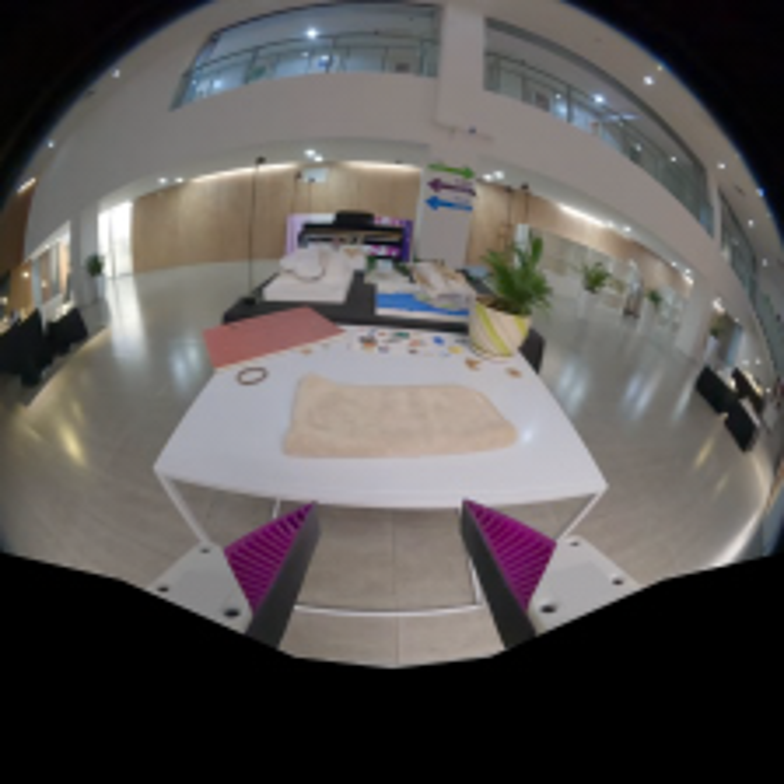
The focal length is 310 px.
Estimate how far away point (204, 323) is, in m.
2.821
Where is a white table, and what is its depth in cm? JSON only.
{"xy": [246, 460], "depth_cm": 43.6}
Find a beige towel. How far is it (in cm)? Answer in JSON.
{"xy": [390, 418], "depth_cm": 53.9}
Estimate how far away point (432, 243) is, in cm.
351.9
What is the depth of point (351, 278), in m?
1.492
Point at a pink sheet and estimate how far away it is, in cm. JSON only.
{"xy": [267, 341], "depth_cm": 75.7}
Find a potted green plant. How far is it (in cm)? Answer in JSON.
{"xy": [509, 299], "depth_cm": 72.8}
